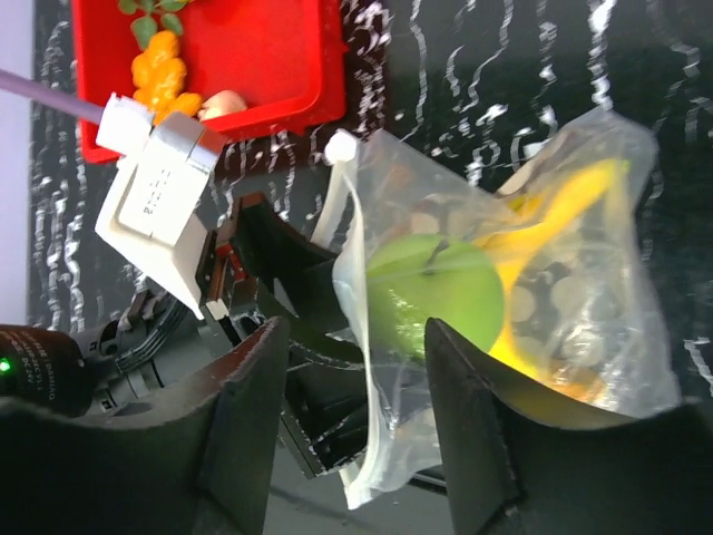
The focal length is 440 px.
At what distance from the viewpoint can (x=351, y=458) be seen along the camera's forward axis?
0.200 meters

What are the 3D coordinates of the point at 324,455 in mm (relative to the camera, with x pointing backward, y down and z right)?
(-196, 83, -16)

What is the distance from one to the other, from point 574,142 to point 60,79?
0.651m

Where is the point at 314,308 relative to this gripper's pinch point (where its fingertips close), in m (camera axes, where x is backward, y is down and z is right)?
(-0.122, 0.003, -0.027)

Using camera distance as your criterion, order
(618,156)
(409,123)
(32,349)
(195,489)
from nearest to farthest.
1. (195,489)
2. (32,349)
3. (618,156)
4. (409,123)

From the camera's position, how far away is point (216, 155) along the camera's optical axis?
0.160m

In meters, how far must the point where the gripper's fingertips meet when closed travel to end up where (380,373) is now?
0.051

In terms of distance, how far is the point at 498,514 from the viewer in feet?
0.241

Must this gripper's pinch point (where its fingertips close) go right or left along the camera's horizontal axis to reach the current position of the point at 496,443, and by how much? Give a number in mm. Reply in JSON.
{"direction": "right", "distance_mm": 25}

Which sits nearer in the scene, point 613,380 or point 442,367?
point 442,367

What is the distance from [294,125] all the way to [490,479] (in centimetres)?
38.5

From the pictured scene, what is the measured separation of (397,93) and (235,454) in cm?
36.5

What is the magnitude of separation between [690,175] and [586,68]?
108 mm

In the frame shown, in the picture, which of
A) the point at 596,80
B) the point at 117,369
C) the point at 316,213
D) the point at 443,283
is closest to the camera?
the point at 117,369

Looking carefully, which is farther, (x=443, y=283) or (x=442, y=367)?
(x=443, y=283)

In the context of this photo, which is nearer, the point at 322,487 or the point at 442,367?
the point at 442,367

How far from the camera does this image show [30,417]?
39mm

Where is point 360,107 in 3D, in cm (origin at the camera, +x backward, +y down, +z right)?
(-40.4, -15.3, 0.0)

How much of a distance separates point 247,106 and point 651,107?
360 mm

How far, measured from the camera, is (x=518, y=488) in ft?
0.208

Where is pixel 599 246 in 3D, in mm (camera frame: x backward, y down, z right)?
(-297, -17, 164)

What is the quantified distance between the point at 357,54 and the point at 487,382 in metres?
0.388

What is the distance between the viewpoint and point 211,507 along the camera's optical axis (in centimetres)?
7.3

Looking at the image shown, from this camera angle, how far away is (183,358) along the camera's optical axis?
198mm

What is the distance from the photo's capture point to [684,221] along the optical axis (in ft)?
0.995

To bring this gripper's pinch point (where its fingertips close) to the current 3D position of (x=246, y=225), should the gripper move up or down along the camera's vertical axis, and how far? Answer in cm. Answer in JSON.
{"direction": "up", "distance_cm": 4.4}

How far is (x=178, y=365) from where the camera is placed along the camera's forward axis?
19.8 cm
